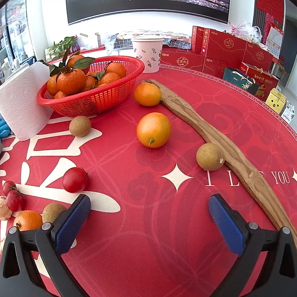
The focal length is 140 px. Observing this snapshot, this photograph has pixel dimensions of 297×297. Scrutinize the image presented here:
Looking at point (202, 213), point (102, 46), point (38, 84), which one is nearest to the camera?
point (202, 213)

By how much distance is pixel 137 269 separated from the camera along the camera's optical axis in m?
0.075

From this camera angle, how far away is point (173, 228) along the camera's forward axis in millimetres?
96

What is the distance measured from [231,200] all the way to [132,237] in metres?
0.093

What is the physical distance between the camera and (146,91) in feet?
0.561

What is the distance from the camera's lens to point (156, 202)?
110mm

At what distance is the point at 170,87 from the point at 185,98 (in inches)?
1.70

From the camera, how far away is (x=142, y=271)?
0.243ft

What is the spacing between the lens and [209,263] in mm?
74

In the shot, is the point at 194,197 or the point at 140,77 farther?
the point at 140,77

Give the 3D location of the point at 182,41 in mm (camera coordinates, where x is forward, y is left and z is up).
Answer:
(1070, -334, 1065)

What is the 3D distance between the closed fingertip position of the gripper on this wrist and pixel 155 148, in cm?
4.5

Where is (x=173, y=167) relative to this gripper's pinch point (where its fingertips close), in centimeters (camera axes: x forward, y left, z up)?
(0.2, -2.3, 2.3)

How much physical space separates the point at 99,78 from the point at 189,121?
143 millimetres

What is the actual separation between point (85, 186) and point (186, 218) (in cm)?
9.0

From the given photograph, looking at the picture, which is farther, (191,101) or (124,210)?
(191,101)

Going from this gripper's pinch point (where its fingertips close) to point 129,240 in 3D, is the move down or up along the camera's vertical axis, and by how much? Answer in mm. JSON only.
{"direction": "down", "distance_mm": 28}

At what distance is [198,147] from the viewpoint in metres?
0.146

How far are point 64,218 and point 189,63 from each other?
1335 mm

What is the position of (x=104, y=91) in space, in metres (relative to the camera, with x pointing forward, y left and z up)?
(0.134, 0.047, 0.061)

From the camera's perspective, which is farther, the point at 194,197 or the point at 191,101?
the point at 191,101

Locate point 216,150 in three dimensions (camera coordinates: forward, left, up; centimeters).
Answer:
(11.2, -5.9, -0.1)

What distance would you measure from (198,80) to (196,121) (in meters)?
0.156

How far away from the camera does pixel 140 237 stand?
0.092 metres

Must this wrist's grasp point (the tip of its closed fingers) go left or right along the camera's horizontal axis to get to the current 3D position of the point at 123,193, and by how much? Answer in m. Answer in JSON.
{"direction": "left", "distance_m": 0.022}

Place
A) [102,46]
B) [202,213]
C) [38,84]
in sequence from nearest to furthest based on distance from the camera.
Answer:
1. [202,213]
2. [38,84]
3. [102,46]

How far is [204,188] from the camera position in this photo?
0.382 ft
